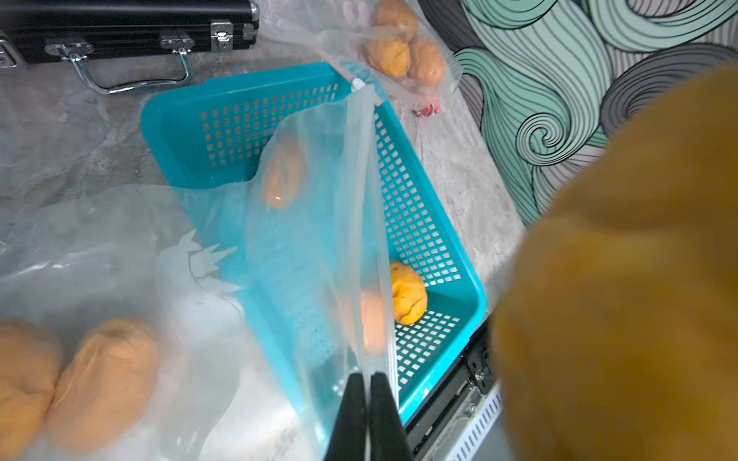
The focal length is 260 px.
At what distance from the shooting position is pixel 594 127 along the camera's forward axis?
0.504 meters

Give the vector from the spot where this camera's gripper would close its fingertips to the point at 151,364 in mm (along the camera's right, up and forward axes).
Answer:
(-177, -50, 118)

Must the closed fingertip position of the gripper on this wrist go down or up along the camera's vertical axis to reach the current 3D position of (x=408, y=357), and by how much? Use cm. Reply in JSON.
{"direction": "down", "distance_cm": 8.7}

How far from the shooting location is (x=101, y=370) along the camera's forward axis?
190mm

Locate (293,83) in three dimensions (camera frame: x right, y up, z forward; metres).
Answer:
(-0.079, 0.157, 0.286)

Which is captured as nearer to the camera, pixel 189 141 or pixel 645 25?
pixel 189 141

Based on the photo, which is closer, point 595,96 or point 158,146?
point 158,146

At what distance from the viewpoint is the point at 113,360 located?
7.69 inches

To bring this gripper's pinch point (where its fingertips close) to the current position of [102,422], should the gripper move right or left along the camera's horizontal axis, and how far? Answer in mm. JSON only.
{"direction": "left", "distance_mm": 189}

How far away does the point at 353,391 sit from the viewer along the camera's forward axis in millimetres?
82

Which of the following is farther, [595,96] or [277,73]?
[595,96]

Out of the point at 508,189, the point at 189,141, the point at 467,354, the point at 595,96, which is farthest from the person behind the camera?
the point at 508,189

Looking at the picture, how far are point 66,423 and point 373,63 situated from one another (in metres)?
0.543

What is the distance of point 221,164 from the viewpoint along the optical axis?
32.0cm

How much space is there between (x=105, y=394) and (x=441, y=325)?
328mm

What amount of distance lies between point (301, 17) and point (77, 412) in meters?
0.536

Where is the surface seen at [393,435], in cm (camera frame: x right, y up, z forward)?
(0.7, -4.8, 6.6)

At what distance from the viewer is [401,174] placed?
0.358m

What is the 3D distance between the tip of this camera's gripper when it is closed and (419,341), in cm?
25.4

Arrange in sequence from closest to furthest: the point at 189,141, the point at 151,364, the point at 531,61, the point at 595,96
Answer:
the point at 151,364 → the point at 189,141 → the point at 595,96 → the point at 531,61

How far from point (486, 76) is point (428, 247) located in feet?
1.543

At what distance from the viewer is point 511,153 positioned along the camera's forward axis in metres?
0.636

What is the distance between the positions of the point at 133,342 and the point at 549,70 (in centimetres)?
74.5

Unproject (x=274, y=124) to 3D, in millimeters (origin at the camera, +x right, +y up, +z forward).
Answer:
(-111, 128, 319)

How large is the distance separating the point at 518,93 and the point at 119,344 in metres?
0.747

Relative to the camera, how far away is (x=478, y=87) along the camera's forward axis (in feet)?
2.048

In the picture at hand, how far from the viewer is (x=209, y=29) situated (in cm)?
31.7
